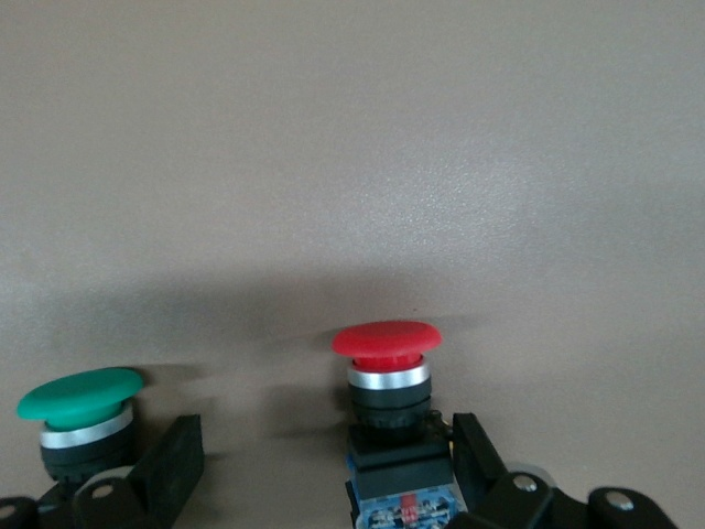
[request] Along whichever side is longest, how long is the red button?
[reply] 3.8 centimeters
